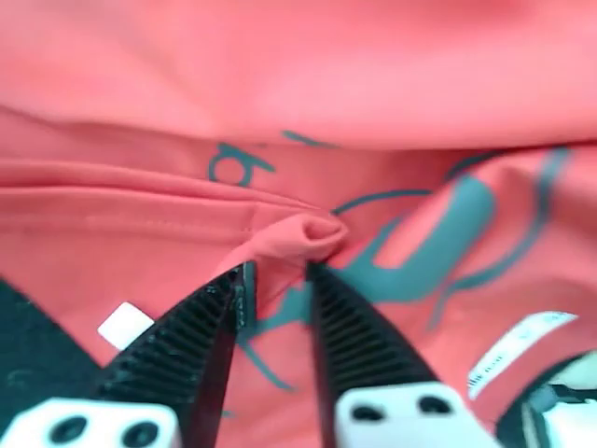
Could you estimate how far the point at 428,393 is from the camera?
8.1 centimetres

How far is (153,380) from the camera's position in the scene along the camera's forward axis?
3.35 inches

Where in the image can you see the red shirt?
(392, 85)

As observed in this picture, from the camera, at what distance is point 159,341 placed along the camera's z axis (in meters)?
0.096

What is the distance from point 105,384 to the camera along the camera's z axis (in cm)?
8.2

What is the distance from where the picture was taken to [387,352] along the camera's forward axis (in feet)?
0.308

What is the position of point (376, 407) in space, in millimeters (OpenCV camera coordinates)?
(14, 34, 78)

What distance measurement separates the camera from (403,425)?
7.4 centimetres

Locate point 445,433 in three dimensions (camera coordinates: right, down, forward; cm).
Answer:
(2.5, 3.6, 7.2)

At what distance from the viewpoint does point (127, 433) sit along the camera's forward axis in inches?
2.77

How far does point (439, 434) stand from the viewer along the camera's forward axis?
7.2 cm
